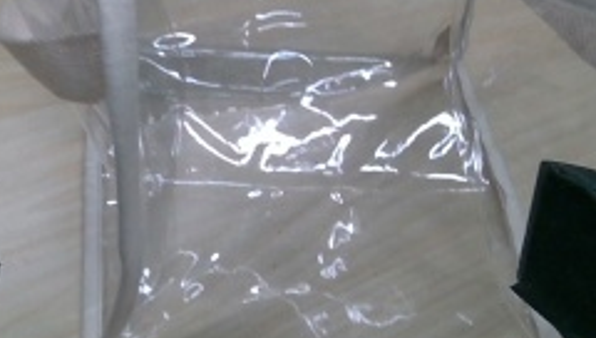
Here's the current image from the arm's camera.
depth of the spot at (358, 21)
(A) 26.0 centimeters
(B) 59.1 centimeters
(C) 89.1 centimeters
(D) 39.2 centimeters
=> (D)
For the spot at (485, 23) and the spot at (209, 115), whose distance to the camera is larger?
(A) the spot at (209, 115)
(B) the spot at (485, 23)
=> (B)
What's the distance from my viewpoint to the spot at (579, 180)?
(A) 5.3 centimeters
(B) 8.6 centimeters
(C) 13.9 centimeters
=> (B)
Distance of the spot at (324, 95) from the lens?
(A) 17.5 centimeters
(B) 8.6 centimeters
(C) 35.5 centimeters
=> (C)
how far away is the spot at (346, 132) from the camera in this shot
(A) 34.6 centimeters
(B) 23.1 centimeters
(C) 10.2 centimeters
(D) 15.4 centimeters
=> (A)
Has the spot at (403, 150) got more than 22 centimeters of space between it and the camera?
(A) Yes
(B) No
=> (A)
